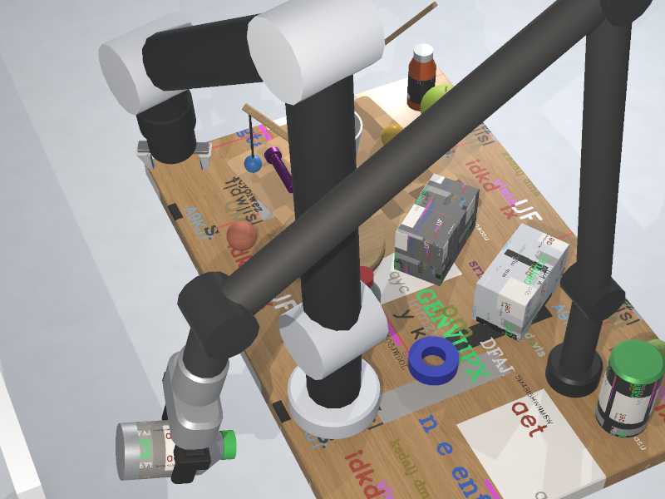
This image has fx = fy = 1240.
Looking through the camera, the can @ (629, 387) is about 146 centimeters away.
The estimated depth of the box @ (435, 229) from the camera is 167 centimeters.
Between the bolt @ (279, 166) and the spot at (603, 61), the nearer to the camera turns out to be the spot at (603, 61).
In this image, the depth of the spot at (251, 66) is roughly 122 centimeters.
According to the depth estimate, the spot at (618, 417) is 151 centimeters from the camera.
